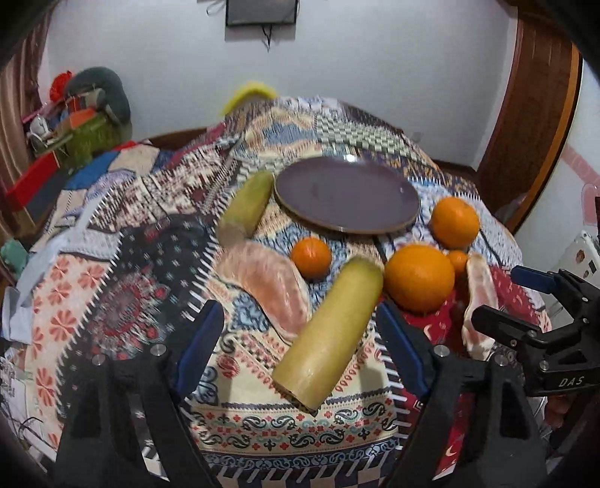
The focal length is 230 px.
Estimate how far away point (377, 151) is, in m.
0.44
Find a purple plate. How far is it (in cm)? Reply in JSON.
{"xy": [353, 195], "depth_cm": 29.8}
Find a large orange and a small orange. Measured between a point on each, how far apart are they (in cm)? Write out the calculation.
Large orange: pixel (419, 275), depth ≈ 15.8 cm
Small orange: pixel (311, 255), depth ≈ 19.1 cm
Offset in the image plane ≈ 8.3 cm
Depth offset = 19.1 - 15.8 = 3.3 cm
Straight-line distance = √(offset in the image plane² + depth offset²) = √(8.3² + 3.3²) = 8.9 cm
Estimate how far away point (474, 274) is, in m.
0.16
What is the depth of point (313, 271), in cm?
19.3
